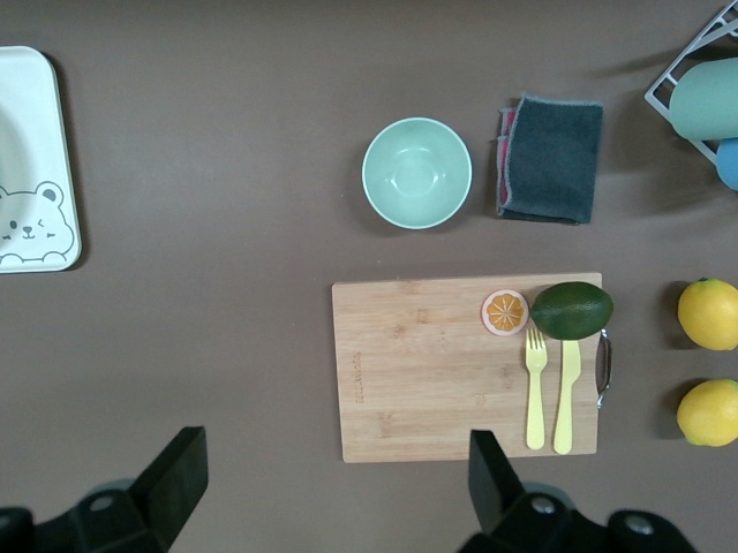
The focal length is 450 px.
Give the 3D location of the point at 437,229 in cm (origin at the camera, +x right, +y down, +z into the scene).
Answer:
(8.1, -6.0, 55.5)

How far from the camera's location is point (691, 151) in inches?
20.96

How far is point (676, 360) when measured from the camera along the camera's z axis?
22.27 inches

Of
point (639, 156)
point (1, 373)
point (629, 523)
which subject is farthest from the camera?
point (1, 373)

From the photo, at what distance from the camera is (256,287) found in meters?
0.57

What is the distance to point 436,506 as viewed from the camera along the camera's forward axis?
604mm

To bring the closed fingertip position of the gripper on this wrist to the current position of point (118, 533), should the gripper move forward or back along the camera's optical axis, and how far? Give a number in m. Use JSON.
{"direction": "back", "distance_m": 0.069}

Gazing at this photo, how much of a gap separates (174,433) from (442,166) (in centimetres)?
49.7

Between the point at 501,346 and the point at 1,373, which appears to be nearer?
the point at 501,346

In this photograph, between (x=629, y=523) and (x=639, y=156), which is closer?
(x=629, y=523)

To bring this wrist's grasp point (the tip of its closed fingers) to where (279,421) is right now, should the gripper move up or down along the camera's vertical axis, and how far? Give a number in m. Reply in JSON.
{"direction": "down", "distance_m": 0.131}

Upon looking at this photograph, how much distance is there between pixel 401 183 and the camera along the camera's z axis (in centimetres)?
53.9

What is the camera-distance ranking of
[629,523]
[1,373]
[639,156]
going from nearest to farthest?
[629,523] → [639,156] → [1,373]

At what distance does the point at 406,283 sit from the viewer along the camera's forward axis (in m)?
0.55

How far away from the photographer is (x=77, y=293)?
0.58 m

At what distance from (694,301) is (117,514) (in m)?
0.60

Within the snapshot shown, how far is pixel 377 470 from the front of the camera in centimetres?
60.0

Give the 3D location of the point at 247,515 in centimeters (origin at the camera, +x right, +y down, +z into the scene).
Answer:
(-17.3, 33.0, 61.5)

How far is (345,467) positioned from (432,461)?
4.65 inches

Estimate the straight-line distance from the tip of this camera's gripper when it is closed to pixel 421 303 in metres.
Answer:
0.40

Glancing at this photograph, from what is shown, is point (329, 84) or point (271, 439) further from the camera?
point (271, 439)

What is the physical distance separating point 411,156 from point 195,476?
17.83 inches

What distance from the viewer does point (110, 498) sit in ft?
0.35

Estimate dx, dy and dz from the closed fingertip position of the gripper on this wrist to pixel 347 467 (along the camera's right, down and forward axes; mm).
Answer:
(-22, 195, 437)

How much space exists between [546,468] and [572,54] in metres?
0.52

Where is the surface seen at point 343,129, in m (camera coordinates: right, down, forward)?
(-0.035, -0.181, 0.542)

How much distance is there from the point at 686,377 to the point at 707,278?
0.13m
